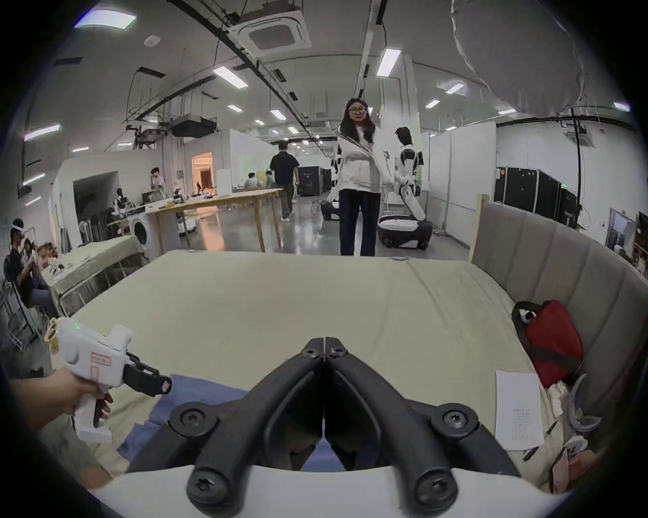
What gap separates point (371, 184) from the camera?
1.496 meters

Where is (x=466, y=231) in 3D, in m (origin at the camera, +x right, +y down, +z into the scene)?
(2.041, -0.393, 2.248)

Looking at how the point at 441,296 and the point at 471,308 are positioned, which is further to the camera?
the point at 441,296

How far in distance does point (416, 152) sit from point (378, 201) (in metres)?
0.961

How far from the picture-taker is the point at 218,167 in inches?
232.54

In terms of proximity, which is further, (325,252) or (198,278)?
(325,252)

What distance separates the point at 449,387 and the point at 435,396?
41 mm

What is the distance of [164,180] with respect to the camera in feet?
17.094

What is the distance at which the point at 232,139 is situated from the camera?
559.6 cm

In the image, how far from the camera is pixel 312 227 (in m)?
3.458

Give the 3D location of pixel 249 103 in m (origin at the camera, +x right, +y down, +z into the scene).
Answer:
(-2.852, -5.946, 5.362)

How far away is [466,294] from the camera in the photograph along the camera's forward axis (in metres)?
0.588

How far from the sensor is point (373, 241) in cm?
172.9

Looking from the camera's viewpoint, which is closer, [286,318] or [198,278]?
[286,318]

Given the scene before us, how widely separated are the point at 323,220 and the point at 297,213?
1315 mm

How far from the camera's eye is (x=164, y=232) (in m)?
2.074

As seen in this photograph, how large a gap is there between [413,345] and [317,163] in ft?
25.774

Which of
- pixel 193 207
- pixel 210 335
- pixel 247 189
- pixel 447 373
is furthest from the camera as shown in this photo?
pixel 247 189

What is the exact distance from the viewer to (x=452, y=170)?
2380 mm

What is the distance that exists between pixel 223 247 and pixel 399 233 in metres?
2.475

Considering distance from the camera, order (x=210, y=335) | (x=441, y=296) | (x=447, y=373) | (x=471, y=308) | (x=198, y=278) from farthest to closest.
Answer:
(x=198, y=278) > (x=441, y=296) > (x=471, y=308) > (x=210, y=335) > (x=447, y=373)

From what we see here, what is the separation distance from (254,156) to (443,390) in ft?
28.532

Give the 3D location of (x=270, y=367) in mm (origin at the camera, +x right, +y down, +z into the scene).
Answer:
(-121, 244, 376)
